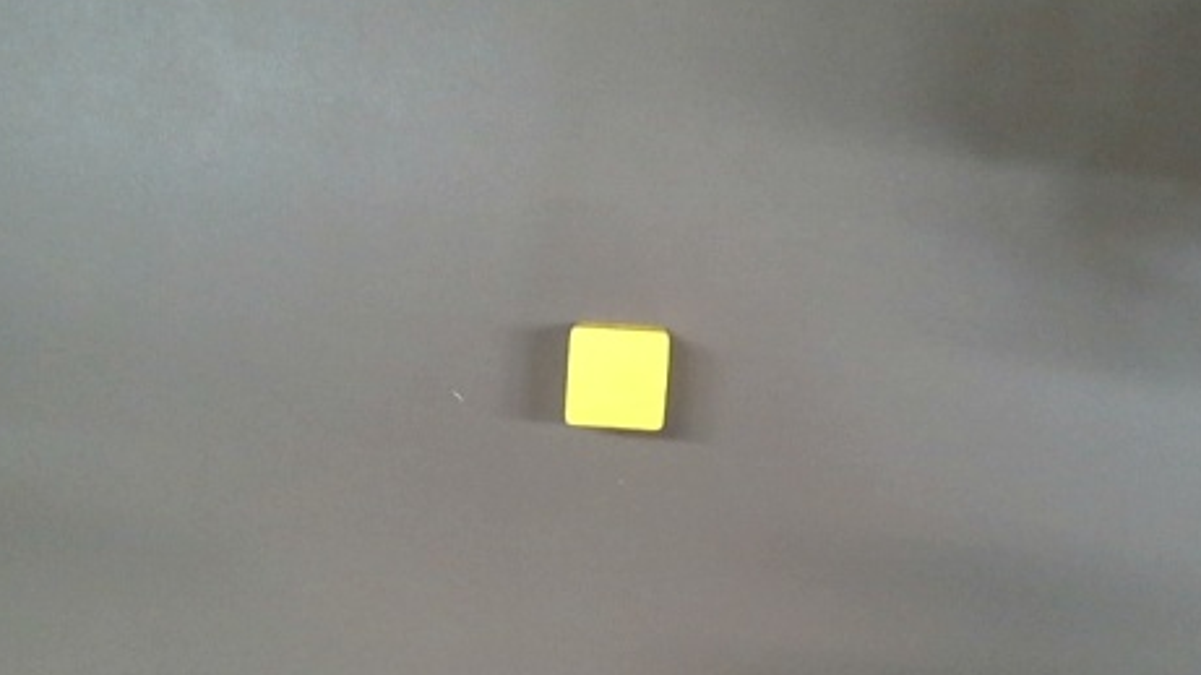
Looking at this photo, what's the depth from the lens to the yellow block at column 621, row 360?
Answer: 51.5 cm
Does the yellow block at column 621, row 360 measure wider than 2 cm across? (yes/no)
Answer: Yes
